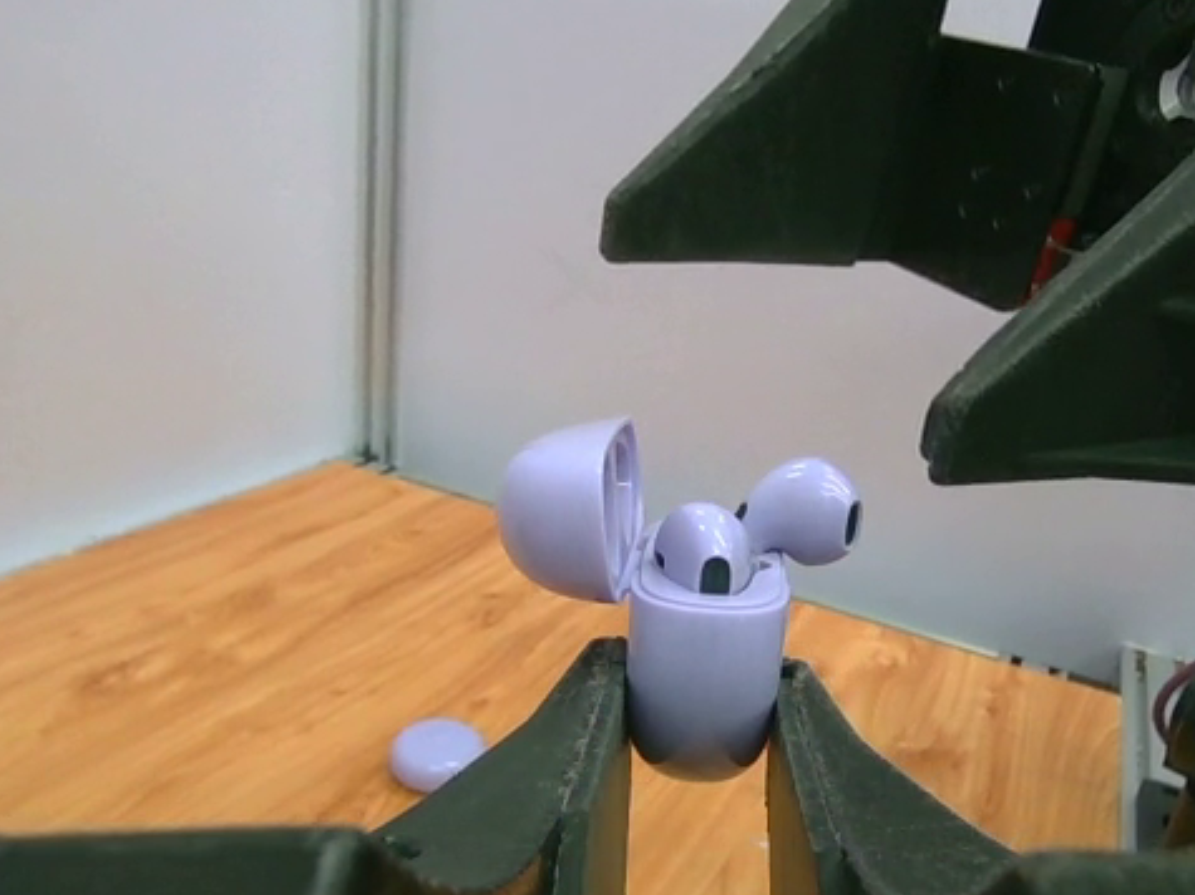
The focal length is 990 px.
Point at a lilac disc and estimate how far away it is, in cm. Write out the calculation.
Position in the image: (433, 747)
Endpoints: (396, 778), (465, 724)
Size in pixels = √((465 − 396)² + (778 − 724)²) = 88 px
Actual size ≈ 4.6 cm
Distance = focal length × actual size ÷ size in pixels = 990 × 4.6 ÷ 88 = 51.8 cm
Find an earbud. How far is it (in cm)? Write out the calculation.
Position in the image: (803, 509)
Endpoints: (750, 537), (857, 492)
Size in pixels = √((857 − 750)² + (537 − 492)²) = 116 px
Actual size ≈ 1.5 cm
Distance = focal length × actual size ÷ size in pixels = 990 × 1.5 ÷ 116 = 12.8 cm
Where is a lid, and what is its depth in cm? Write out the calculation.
Position in the image: (569, 496)
Endpoints: (561, 430), (580, 598)
Size in pixels = √((580 − 561)² + (598 − 430)²) = 169 px
Actual size ≈ 2.1 cm
Distance = focal length × actual size ÷ size in pixels = 990 × 2.1 ÷ 169 = 12.3 cm
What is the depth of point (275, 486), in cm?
84.6
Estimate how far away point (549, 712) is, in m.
0.113
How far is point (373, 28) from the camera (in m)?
0.845
